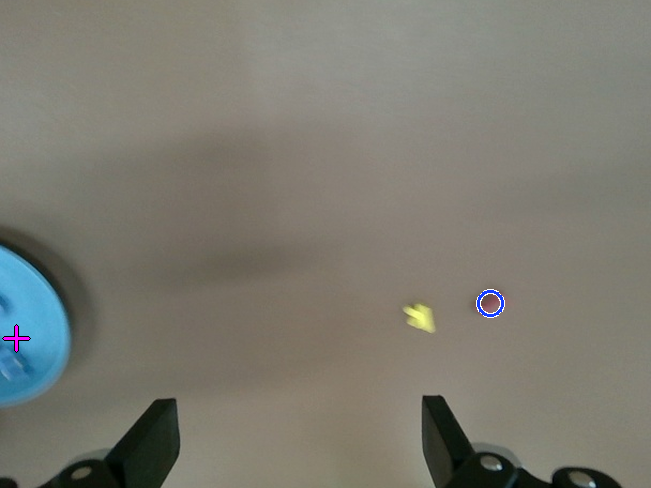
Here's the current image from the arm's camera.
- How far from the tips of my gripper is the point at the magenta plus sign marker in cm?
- 42.7 centimeters
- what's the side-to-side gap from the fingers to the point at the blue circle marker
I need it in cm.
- 19.8 centimeters to the right
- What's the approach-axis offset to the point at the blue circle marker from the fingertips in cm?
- 29.9 centimeters
